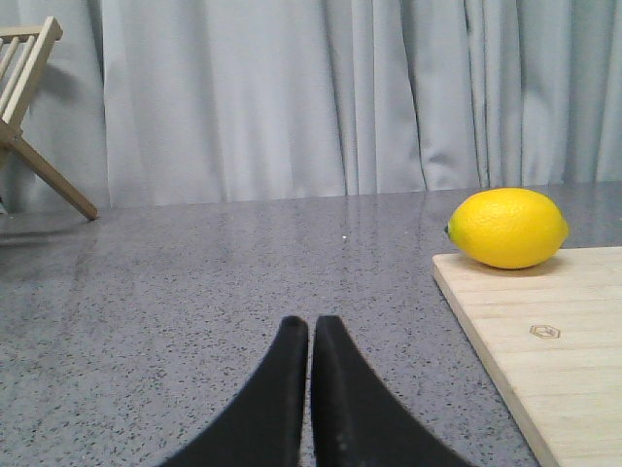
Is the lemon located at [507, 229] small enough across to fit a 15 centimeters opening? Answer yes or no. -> yes
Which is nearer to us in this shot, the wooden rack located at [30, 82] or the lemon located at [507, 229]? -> the lemon
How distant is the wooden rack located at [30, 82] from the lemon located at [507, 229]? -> 0.56 meters
